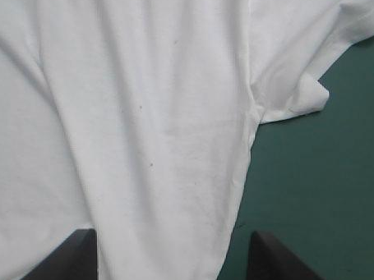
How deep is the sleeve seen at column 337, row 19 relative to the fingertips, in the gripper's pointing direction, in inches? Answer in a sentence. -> In the pointing direction, the distance still to close between the jaws and the sleeve seen at column 337, row 19 is 11.3 inches.
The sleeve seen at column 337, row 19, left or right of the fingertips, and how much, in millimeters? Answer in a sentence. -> The TCP must translate sideways to align with the sleeve seen at column 337, row 19, by 151 millimeters to the right.
